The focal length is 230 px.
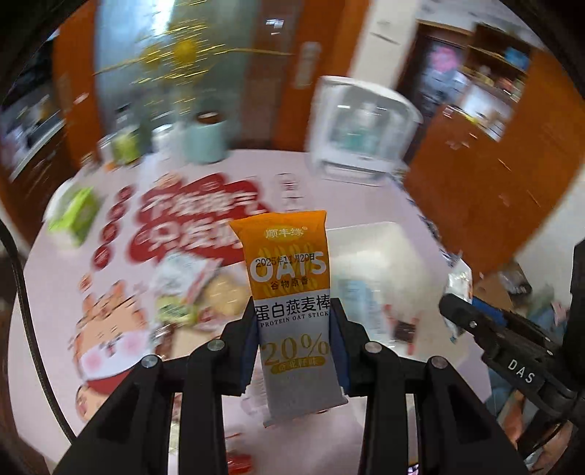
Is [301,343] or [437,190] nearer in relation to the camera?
[301,343]

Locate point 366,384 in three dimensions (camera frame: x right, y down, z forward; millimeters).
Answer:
(26, 48, 65)

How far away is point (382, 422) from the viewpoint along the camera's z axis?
0.045 meters

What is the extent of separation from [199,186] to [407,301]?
0.550 meters

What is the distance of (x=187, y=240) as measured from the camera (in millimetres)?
415

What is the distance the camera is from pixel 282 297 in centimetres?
10.4

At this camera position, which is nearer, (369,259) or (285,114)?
(369,259)

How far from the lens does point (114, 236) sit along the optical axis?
14.90 inches

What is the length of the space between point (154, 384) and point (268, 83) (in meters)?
0.718

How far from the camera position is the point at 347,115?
48.9 centimetres

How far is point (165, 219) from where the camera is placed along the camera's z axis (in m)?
0.436

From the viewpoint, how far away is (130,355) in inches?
10.20

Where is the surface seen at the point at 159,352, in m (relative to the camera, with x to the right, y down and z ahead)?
(-0.195, 0.155, 0.267)

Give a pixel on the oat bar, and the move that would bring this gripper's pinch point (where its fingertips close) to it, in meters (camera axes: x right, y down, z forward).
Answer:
[291, 292], offset (0.000, -0.013, -0.025)

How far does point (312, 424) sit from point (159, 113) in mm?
845

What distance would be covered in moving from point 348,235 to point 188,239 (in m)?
0.312

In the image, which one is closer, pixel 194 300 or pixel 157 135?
pixel 194 300

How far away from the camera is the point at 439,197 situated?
1699mm
